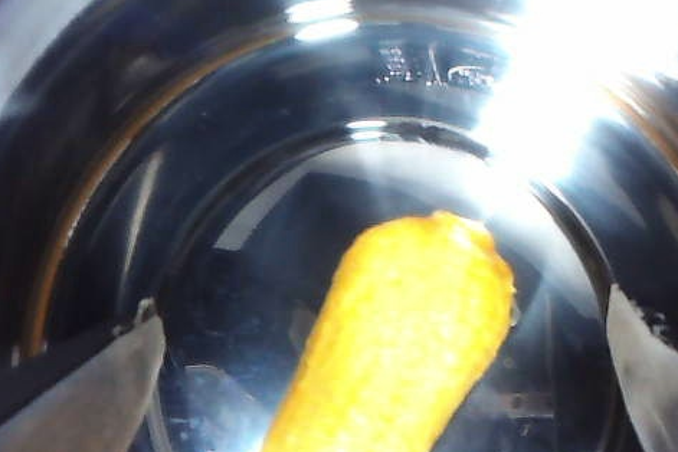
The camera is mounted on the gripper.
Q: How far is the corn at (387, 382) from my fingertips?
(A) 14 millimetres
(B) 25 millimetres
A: A
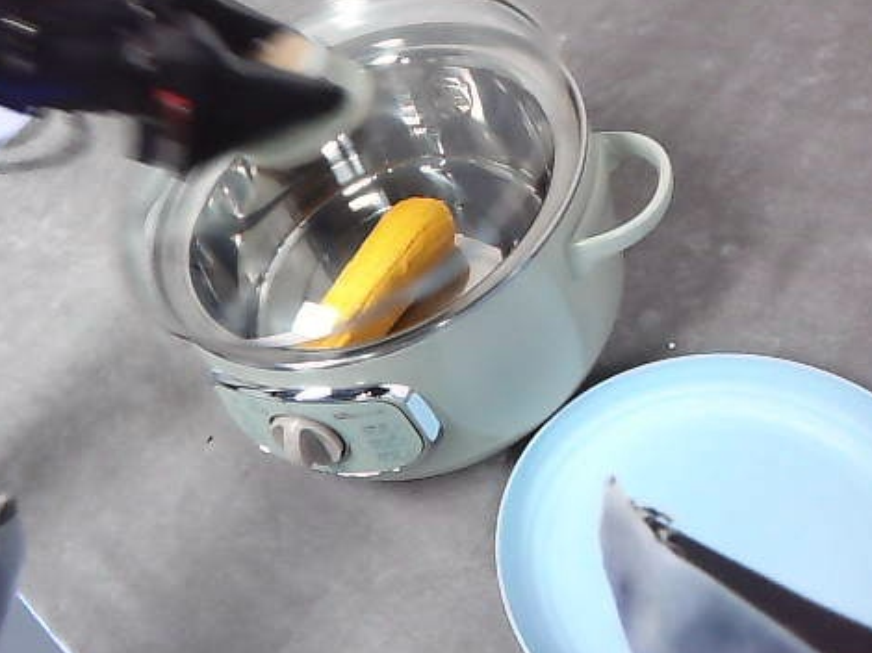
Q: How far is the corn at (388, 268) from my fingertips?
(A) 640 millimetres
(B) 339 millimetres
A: B
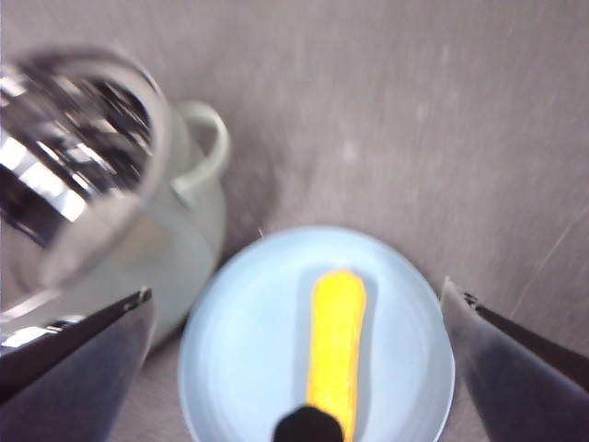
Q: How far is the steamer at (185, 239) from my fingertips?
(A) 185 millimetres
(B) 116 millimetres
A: A
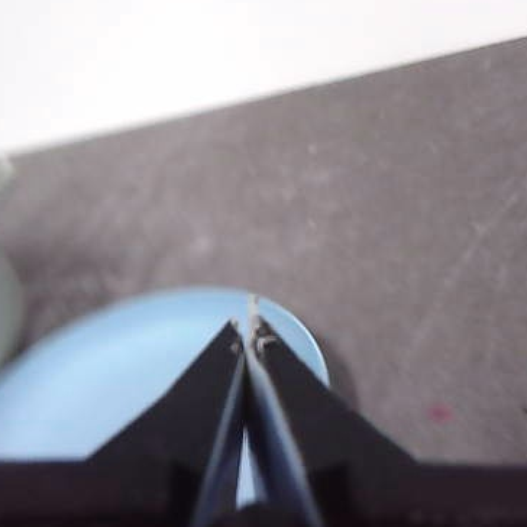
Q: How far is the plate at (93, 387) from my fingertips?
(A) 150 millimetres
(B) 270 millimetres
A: B
